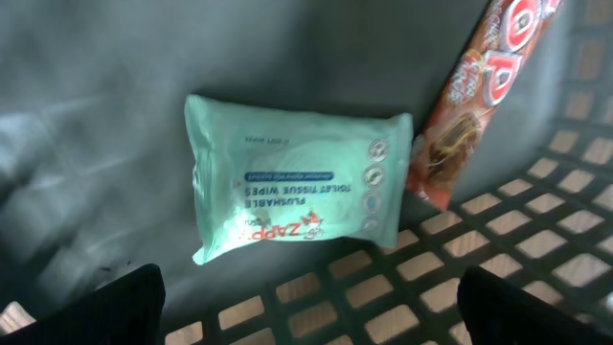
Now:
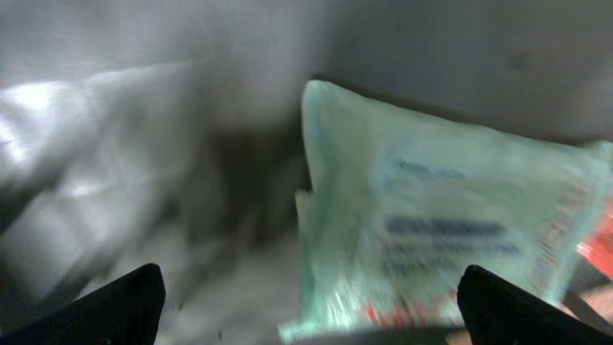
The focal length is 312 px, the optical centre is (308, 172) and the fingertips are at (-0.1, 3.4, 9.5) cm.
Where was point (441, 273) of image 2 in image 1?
[293, 207]
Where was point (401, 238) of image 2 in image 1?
[258, 185]
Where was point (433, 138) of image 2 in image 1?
[268, 122]
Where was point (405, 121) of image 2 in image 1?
[247, 113]
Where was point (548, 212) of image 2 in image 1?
[363, 162]
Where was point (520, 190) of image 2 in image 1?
[336, 148]
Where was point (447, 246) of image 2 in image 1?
[293, 189]
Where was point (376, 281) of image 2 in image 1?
[247, 215]
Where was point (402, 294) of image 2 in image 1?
[265, 220]
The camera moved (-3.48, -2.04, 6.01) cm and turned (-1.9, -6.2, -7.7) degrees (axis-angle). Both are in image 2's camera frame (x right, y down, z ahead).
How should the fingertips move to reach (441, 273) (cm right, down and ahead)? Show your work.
Same point in image 1: (293, 207)
Lens distortion: small
With the camera's turn undone = (293, 207) rotated by (1.9, 6.2, 7.7) degrees = (323, 197)
Disparity in x = 323 - 441 = -118 px
Pixels from centre = 323 - 308 = 15 px
Depth = (focal length * move right - pixels from centre * move ahead) / disparity = (312 * (-3.48) - 15 * 6.01) / (-118) = (-1085.76 - 90.15) / (-118) = -1175.91 / (-118) = 10.0 cm
Right of the camera = (x - centre x) * depth / focal length = (441 - 308) * 10.0 / 312 = 4.3 cm
Down from the camera = (y - centre y) * depth / focal length = (273 - 172) * 10.0 / 312 = 3.2 cm
Offset = (right, down, depth) - fingertips = (4.3, 3.2, 10.0) - (-0.1, 3.4, 9.5) = (4.4, -0.2, 0.5) cm
Between the fingers? maybe
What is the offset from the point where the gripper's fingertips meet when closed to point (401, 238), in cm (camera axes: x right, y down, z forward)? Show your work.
Same point in image 1: (258, 185)
Lens distortion: small
With the camera's turn undone = (258, 185) rotated by (1.9, 6.2, 7.7) degrees = (292, 170)
Disparity in x = 292 - 401 = -109 px
Pixels from centre = 292 - 308 = -16 px
Depth = (focal length * move right - pixels from centre * move ahead) / disparity = (312 * (-3.48) - (-16) * 6.01) / (-109) = (-1085.76 - (-96.16)) / (-109) = -989.6 / (-109) = 9.1 cm
Right of the camera = (x - centre x) * depth / focal length = (401 - 308) * 9.1 / 312 = 2.7 cm
Down from the camera = (y - centre y) * depth / focal length = (238 - 172) * 9.1 / 312 = 1.9 cm
Offset = (right, down, depth) - fingertips = (2.7, 1.9, 9.1) - (-0.1, 3.4, 9.5) = (2.8, -1.5, -0.4) cm
Between the fingers? maybe
